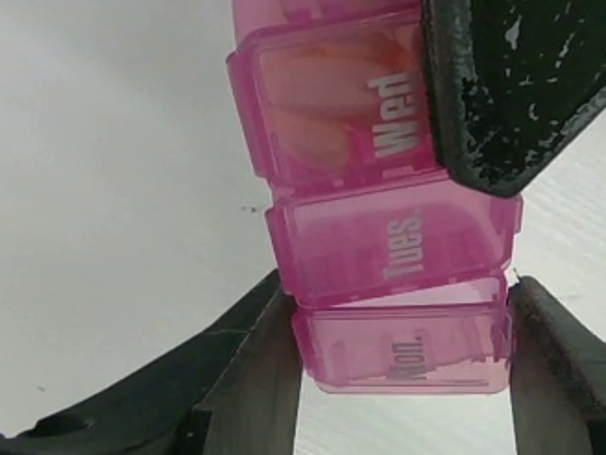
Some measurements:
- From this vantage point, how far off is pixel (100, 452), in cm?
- approximately 6.4 centimeters
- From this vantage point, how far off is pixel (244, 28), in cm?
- approximately 9.5 centimeters
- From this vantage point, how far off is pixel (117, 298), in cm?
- approximately 23.6 centimeters
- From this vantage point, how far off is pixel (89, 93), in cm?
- approximately 22.7 centimeters
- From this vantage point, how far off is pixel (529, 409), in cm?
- approximately 11.6 centimeters
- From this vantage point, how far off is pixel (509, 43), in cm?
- approximately 8.0 centimeters
